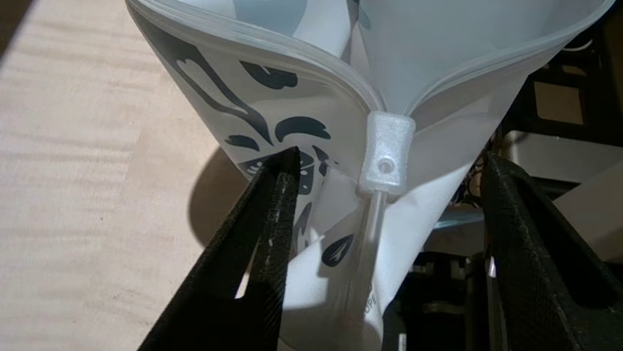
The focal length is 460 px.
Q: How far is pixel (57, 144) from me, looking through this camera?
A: 24.1 cm
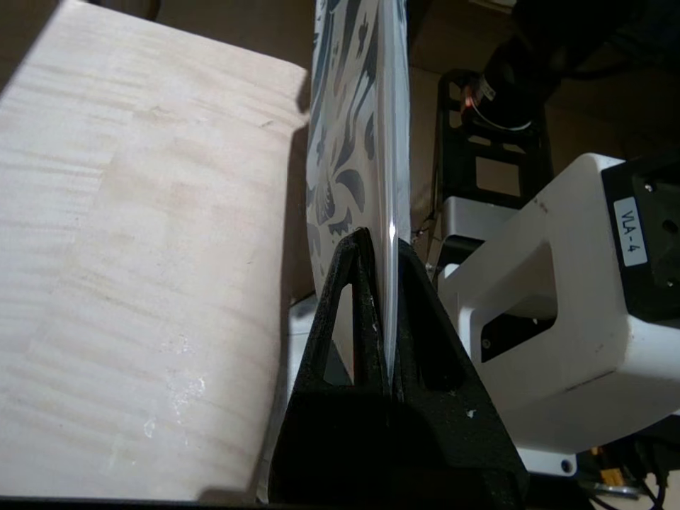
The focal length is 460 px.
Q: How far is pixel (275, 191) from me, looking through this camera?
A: 31.6 cm
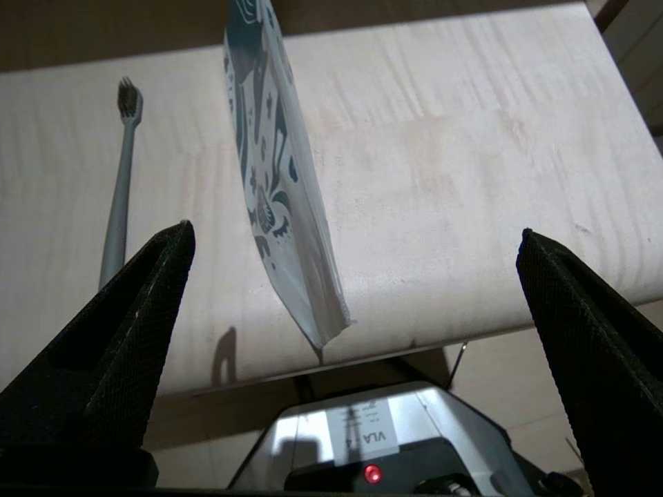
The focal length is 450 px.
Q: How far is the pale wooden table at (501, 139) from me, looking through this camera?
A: 28.5 cm
